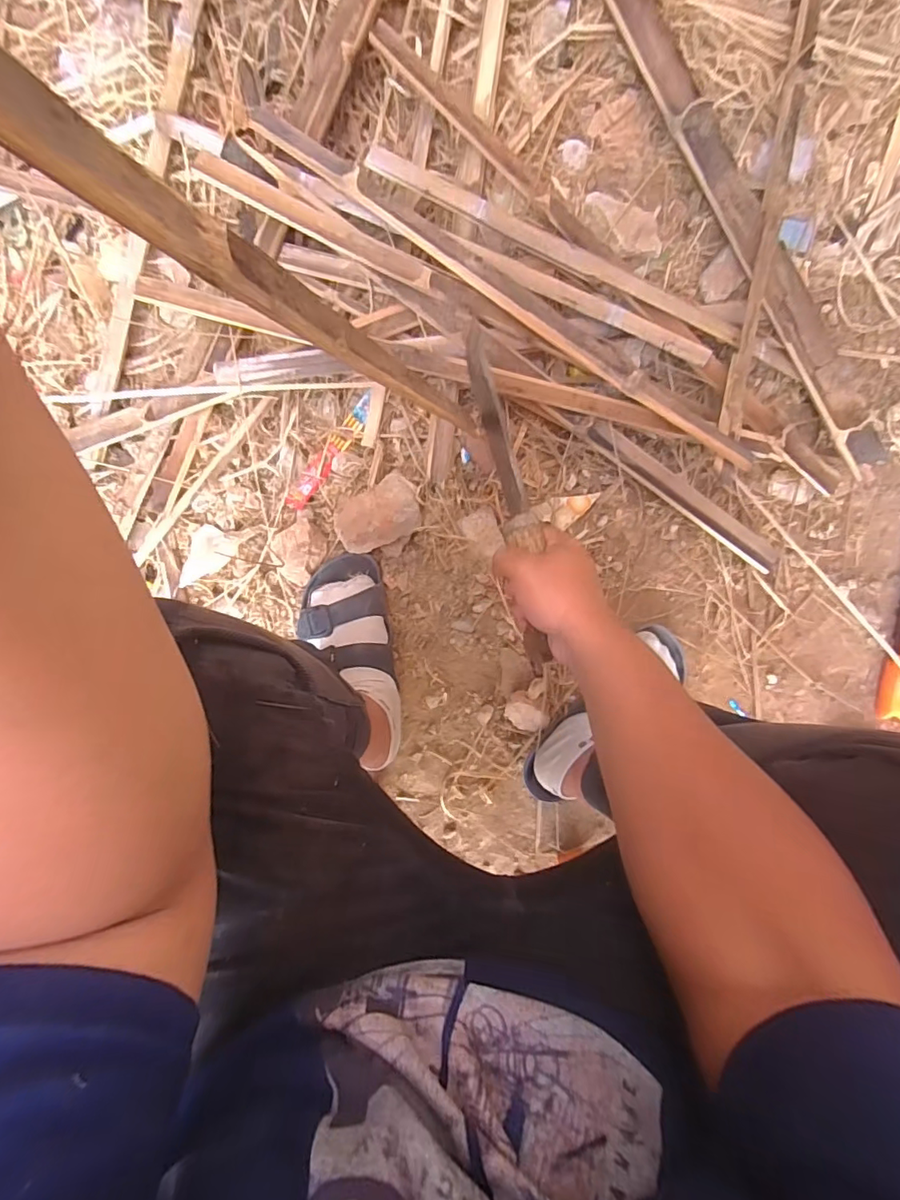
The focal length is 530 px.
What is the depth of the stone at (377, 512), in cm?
63.0
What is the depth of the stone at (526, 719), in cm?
68.4
